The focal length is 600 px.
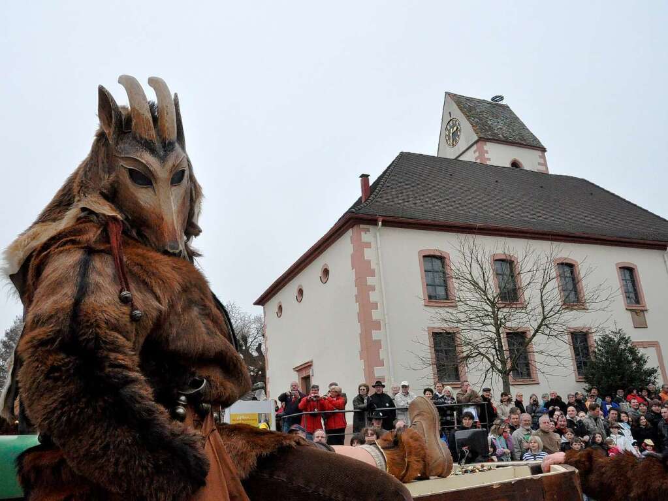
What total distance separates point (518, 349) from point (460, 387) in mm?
2422

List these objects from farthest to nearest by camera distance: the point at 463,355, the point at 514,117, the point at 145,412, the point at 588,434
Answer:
the point at 514,117
the point at 463,355
the point at 588,434
the point at 145,412

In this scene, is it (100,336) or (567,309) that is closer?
(100,336)

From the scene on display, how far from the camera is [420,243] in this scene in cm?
2080

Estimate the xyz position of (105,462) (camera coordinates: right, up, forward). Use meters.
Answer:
(-0.56, -0.51, 1.46)

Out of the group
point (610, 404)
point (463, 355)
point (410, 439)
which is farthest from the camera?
point (463, 355)

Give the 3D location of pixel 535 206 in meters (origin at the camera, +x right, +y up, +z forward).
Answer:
(8.59, 1.87, 25.62)

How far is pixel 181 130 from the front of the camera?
2.55 metres

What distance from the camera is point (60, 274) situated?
5.66 ft

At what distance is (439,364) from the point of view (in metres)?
19.5

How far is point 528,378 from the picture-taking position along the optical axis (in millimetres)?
20719

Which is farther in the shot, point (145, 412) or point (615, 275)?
point (615, 275)

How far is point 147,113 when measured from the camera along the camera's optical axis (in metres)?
2.38

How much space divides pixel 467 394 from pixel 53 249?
12.7 m

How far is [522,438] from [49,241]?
32.7 ft

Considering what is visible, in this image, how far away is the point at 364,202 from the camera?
70.5 feet

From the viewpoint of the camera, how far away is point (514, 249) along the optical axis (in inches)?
877

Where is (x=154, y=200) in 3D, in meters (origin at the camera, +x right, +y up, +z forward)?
(-0.68, 0.19, 2.28)

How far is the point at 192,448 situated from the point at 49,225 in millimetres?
1030

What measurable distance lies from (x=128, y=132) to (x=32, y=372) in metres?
1.16

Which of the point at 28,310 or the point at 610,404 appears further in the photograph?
the point at 610,404

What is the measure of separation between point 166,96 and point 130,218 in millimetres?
559

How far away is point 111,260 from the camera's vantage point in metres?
1.82
